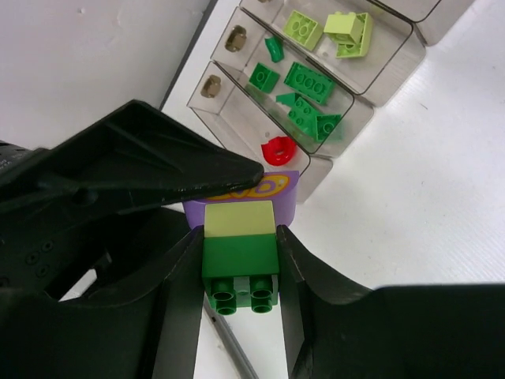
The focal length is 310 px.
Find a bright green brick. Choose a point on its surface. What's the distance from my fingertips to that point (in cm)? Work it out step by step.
Where the fingertips would meet: at (243, 232), depth ≈ 14.9 cm
Bright green brick: at (342, 28), depth ≈ 32.8 cm
Ahead = object depth − fingertip depth = 32.8 − 14.9 = 17.9 cm
Right of the fingertips ≈ 9.9 cm
Down from the fingertips ≈ -19.2 cm
Distance = √(ahead² + right² + down²) = √(17.9² + 9.9² + (-19.2)²) = 28.1 cm
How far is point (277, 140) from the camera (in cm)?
42.4
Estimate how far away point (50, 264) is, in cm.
14.9
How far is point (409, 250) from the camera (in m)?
0.337
